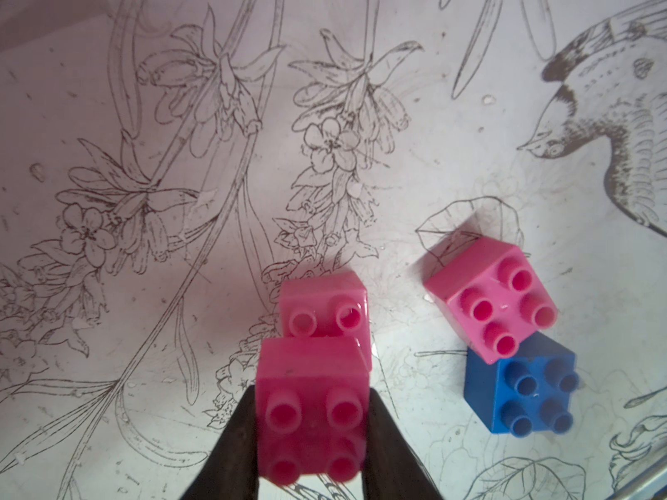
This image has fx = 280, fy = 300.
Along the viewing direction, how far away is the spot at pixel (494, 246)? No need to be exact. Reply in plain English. The z-distance from the camera to the spot at pixel (494, 246) is 11 centimeters.
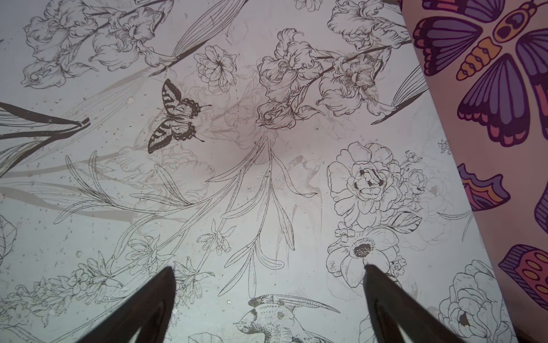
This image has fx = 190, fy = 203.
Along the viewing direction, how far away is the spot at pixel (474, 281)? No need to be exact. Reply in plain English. The z-distance from the camera to the spot at pixel (474, 281) is 25 centimeters.
